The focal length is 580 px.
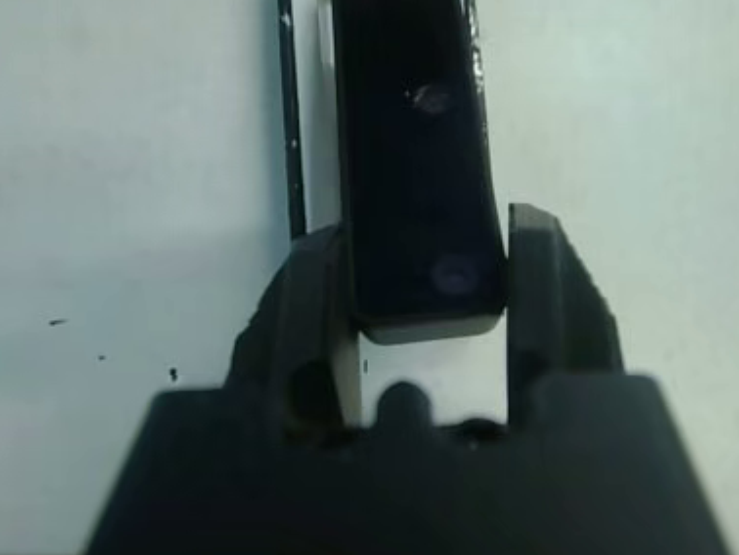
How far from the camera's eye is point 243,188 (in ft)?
0.513

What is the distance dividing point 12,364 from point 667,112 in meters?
0.188

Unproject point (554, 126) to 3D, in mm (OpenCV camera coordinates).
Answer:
(53, -44, 161)

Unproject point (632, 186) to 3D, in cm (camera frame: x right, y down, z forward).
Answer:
(7.6, -2.6, 16.0)

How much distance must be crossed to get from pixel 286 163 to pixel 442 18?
0.057 m

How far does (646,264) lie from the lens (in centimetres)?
15.8

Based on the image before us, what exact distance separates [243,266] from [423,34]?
2.91 inches

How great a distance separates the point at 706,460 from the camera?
0.504 feet

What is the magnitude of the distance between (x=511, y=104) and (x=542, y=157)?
0.058ft

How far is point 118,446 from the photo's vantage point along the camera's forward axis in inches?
5.92

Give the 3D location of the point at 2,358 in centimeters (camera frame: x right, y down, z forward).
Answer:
(-8.9, 2.0, 15.1)

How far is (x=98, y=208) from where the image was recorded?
15.5 centimetres

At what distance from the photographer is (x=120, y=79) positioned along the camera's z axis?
15.8cm

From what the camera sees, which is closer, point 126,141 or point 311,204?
point 311,204

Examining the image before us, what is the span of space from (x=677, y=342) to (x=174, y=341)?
135 mm

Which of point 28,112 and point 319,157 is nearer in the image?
point 319,157

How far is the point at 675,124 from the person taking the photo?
16.2 cm

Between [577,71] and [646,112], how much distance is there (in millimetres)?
24

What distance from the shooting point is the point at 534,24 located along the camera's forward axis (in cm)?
16.4

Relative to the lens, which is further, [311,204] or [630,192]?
[630,192]

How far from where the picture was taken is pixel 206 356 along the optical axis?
0.152 m
